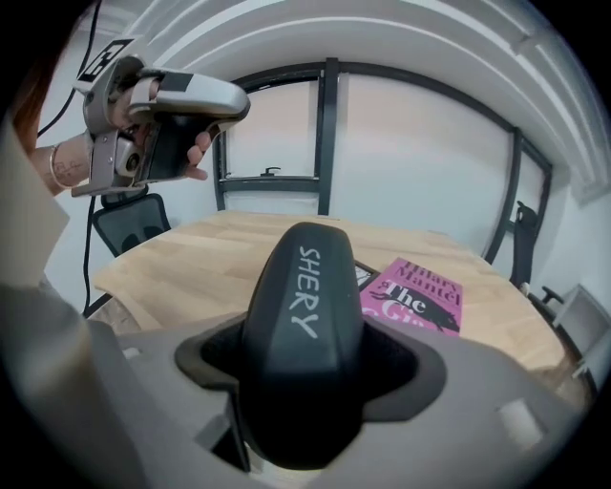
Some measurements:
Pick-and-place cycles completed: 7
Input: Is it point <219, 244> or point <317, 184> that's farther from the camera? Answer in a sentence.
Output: Point <317, 184> is more distant.
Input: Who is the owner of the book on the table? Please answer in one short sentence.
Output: I cannot tell from the photo who owns the book.
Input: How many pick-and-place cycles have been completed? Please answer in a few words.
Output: 7 cycles
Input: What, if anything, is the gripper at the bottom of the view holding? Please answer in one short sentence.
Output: The gripper does not appear to be holding anything.
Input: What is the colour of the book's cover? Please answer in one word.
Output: Pink
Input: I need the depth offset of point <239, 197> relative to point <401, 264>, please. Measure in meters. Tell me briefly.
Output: 0.836 m behind.
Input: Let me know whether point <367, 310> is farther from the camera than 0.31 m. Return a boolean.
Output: false
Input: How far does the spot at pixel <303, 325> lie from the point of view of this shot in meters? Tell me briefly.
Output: 0.066 m, roughly.
